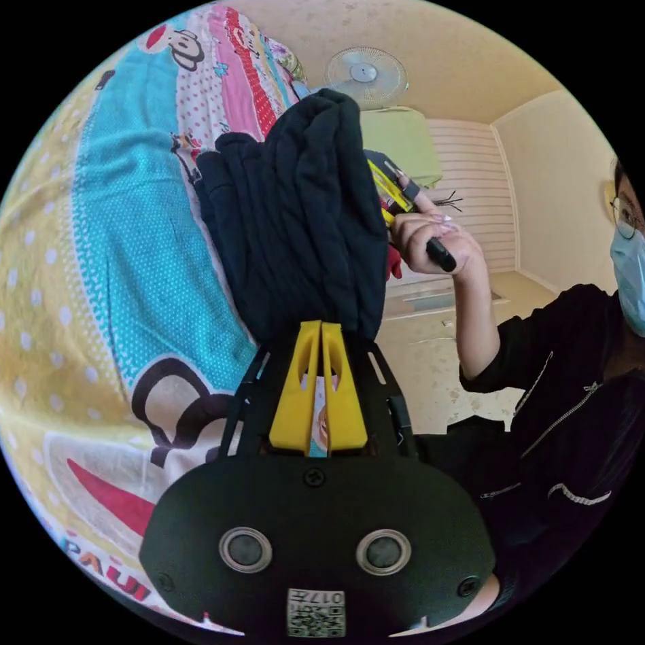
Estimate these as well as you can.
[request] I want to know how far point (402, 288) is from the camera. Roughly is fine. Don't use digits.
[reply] Two hundred eighty-seven centimetres.
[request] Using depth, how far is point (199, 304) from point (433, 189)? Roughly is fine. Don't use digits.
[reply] Three hundred centimetres.
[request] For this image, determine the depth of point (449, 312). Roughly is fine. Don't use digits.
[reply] One hundred eighty-four centimetres.
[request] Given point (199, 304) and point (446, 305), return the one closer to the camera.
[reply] Point (199, 304).
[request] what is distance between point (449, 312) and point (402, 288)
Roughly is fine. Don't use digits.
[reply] One hundred thirteen centimetres.
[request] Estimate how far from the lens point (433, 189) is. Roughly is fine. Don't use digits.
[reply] One hundred ninety-six centimetres.
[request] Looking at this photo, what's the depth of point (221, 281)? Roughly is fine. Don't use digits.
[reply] Seventeen centimetres.
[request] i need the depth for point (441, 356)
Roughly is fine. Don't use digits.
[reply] One hundred thirty-five centimetres.
